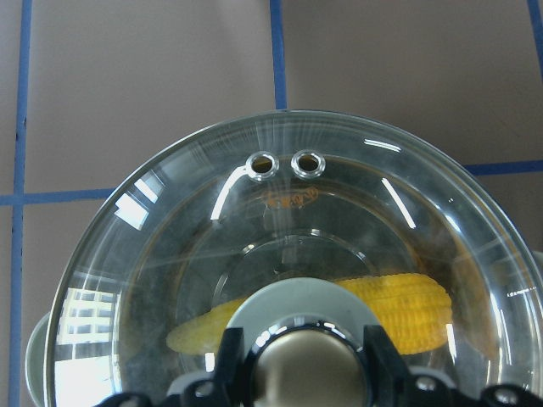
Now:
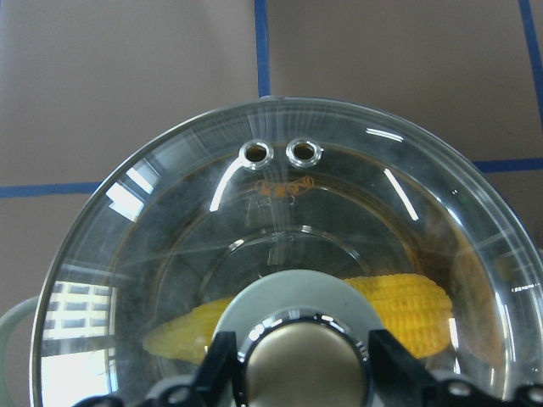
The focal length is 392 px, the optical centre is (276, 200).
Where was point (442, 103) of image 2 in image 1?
[452, 107]
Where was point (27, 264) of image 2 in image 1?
[62, 265]
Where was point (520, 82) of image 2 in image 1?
[529, 86]
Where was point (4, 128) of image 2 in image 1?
[38, 138]
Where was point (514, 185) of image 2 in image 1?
[523, 186]
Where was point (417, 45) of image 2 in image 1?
[428, 51]
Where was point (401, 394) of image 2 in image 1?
on the gripper
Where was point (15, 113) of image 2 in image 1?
[48, 123]
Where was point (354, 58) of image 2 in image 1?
[366, 65]
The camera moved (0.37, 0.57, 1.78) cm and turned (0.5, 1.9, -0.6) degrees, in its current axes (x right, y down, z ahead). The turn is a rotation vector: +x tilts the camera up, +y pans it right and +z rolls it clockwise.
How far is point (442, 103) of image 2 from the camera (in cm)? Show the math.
Match in image 1: (452, 107)
Lens distortion: small
Corrected for the turn = (452, 107) rotated by (-0.5, -1.9, 0.6) degrees = (437, 114)
Parallax in y = 114 - 103 = 11 px
Pixels from centre = 114 - 200 = -86 px
Depth = (focal length × move down - pixels from centre × move ahead) / parallax = (392 × 0.57 - (-86) × 1.78) / 11 = (223.44 - (-153.08)) / 11 = 376.52 / 11 = 34.2 cm
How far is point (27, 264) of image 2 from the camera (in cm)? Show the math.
Match in image 1: (62, 265)
Lens distortion: small
Corrected for the turn = (62, 265) rotated by (-0.5, -1.9, 0.6) degrees = (44, 267)
Parallax in x = 44 - 27 = 17 px
Pixels from centre = 44 - 276 = -232 px
Depth = (focal length × move right - pixels from centre × move ahead) / parallax = (392 × 0.37 - (-232) × 1.78) / 17 = (145.04 - (-412.96)) / 17 = 558 / 17 = 32.8 cm
